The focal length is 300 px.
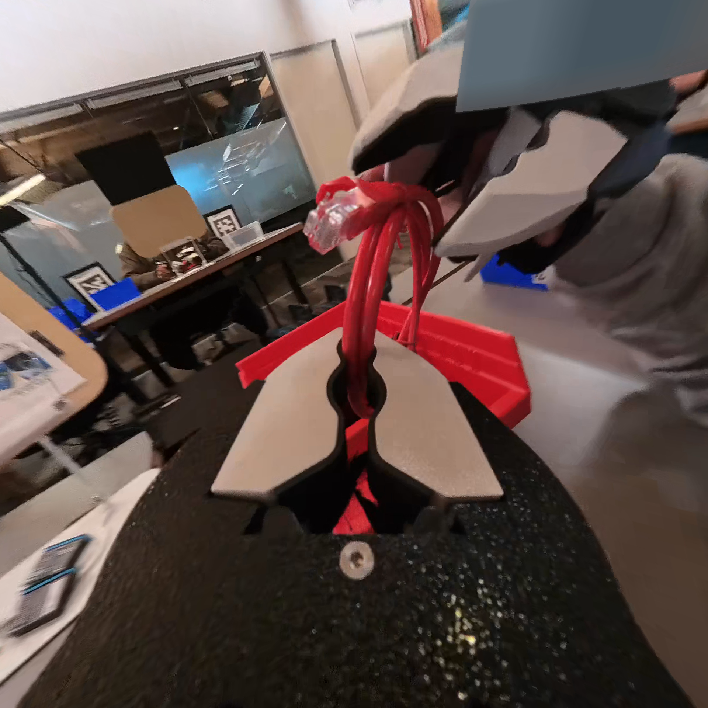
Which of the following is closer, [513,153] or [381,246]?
[381,246]

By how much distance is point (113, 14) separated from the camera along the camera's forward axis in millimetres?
2594

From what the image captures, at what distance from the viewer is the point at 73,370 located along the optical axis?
1.209 ft

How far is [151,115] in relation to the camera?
9.804 feet

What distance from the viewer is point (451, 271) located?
0.697 metres

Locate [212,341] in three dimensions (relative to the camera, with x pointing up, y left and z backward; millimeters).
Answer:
(118, 1314, -2760)

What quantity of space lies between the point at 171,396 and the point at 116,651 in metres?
0.603

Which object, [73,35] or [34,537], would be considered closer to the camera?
[34,537]

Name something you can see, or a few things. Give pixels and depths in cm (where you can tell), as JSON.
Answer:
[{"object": "red bin", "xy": [467, 344], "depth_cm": 30.0}, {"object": "coiled red ethernet cord", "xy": [360, 291]}]

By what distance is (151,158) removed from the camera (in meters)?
1.245

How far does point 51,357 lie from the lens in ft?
1.173

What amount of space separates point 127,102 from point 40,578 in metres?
4.155

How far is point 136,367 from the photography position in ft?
11.109

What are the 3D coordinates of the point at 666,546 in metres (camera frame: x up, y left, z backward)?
(-0.121, -0.197, -0.187)

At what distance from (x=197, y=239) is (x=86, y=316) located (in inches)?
31.47

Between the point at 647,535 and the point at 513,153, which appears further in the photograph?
the point at 647,535

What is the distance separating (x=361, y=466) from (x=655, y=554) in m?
0.214

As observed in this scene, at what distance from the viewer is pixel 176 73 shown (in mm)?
2914
